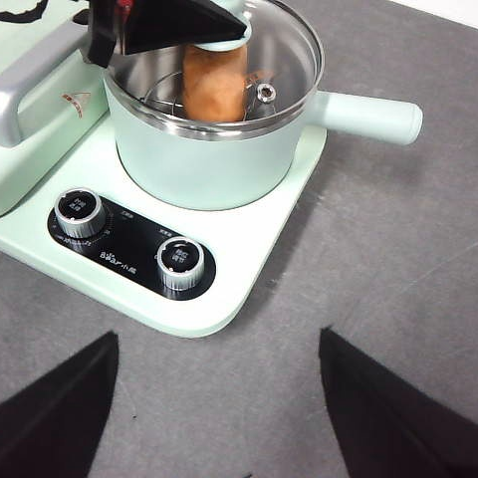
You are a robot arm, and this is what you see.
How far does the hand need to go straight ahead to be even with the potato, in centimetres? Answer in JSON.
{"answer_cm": 23.2}
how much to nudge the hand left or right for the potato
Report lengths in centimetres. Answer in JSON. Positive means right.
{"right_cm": -0.2}
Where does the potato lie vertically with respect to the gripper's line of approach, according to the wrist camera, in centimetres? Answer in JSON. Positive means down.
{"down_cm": -5.8}
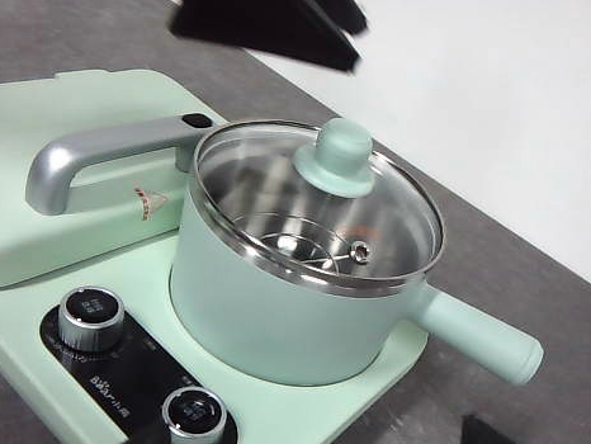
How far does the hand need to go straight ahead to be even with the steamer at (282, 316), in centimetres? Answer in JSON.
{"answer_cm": 18.0}
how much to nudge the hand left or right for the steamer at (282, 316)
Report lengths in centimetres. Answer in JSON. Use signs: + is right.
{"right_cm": -1.9}
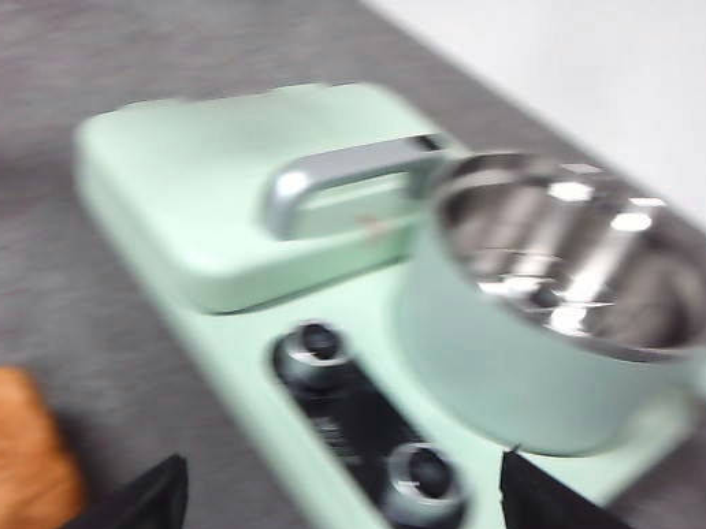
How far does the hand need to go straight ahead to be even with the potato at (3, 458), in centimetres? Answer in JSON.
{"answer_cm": 13.0}
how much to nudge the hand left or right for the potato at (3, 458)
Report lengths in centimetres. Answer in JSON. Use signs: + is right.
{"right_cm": -15.0}
